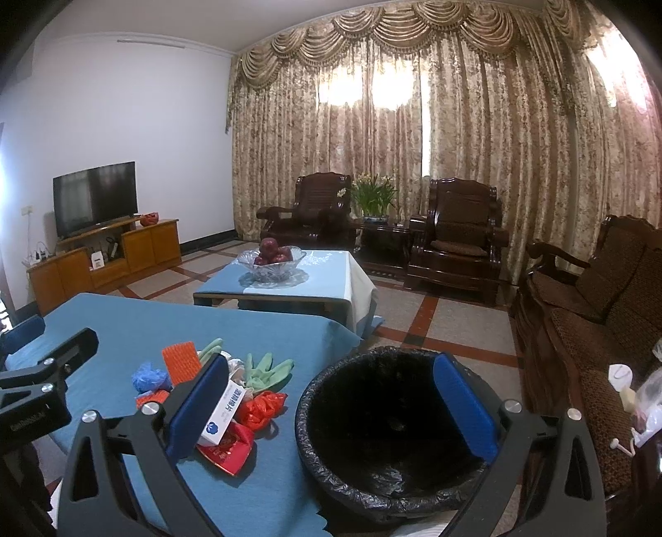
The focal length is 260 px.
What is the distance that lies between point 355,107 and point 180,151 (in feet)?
8.073

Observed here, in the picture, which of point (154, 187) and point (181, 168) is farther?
point (181, 168)

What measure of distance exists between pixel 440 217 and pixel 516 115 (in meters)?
1.507

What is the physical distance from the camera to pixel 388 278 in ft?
7.634

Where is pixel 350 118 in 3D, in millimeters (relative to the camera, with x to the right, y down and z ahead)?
(227, -1933, 2557)

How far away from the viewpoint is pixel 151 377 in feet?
1.149

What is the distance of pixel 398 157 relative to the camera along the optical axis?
247.5 cm

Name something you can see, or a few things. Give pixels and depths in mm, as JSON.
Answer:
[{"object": "bin", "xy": [384, 433], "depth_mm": 486}]

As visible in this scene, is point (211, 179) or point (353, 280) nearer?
point (353, 280)

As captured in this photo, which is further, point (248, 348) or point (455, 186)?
point (455, 186)

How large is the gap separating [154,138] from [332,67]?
2502 millimetres

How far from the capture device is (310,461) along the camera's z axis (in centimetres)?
26.6

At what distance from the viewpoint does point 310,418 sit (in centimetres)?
34.4

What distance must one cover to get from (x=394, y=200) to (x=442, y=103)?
1.294 meters

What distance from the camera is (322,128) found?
2768mm

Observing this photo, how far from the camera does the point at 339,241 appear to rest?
265.9cm

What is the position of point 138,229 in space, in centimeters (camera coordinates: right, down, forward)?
(-220.2, -58.8, 224.3)

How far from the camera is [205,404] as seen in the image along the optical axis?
0.292 feet
